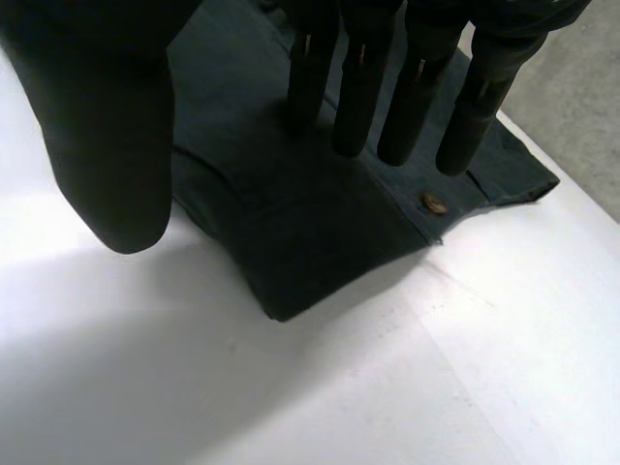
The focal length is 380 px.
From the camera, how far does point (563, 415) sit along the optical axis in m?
0.323

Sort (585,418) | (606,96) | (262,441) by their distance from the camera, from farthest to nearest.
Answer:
(606,96), (585,418), (262,441)

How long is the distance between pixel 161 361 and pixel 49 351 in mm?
62

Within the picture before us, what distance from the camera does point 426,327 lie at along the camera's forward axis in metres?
0.323

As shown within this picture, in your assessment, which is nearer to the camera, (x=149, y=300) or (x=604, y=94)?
(x=149, y=300)

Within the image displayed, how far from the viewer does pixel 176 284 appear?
266 millimetres

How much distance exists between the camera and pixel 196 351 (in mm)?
247

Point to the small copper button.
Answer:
(434, 202)

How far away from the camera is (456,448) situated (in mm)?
275

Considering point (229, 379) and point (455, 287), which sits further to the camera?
point (455, 287)

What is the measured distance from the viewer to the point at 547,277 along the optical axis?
0.413m

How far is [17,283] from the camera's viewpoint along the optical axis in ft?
0.759

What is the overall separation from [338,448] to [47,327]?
195mm

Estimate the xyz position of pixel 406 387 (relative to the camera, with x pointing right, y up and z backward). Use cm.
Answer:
(7.5, -12.0, -28.7)

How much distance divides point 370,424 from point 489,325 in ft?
0.521

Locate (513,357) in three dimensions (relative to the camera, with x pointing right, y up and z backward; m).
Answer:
(0.186, -0.115, -0.339)

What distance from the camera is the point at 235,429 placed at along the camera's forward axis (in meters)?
0.232

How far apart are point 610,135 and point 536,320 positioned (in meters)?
0.363
